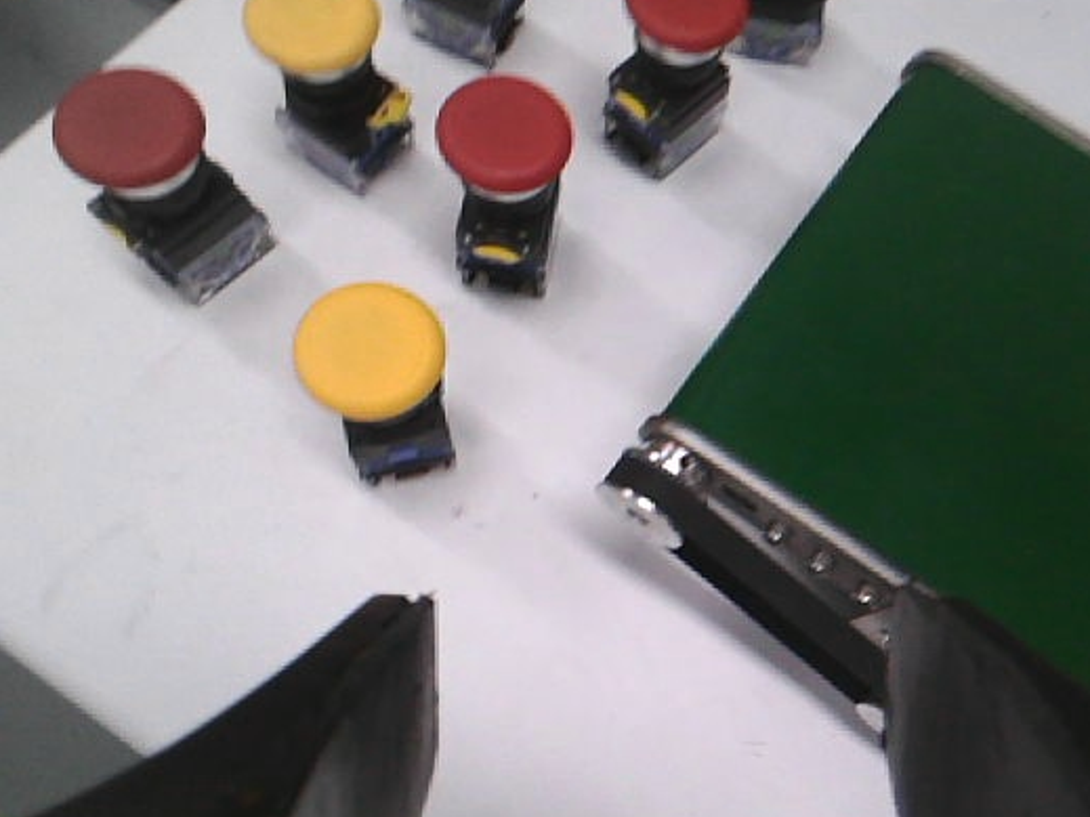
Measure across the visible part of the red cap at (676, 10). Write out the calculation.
Real size ≈ 3.6 cm
Endpoints: (631, 10), (748, 10)
Apparent size = 748 - 631 = 117 px
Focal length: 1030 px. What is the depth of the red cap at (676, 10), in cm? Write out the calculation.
Depth = focal length * real size / apparent size = 1030 * 3.6 / 117 = 31.7 cm
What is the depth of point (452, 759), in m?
0.306
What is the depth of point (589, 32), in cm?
39.6
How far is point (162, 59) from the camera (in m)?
0.369
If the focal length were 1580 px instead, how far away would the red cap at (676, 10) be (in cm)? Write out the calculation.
Depth = focal length * real size / apparent size = 1580 * 3.6 / 117 = 48.6 cm
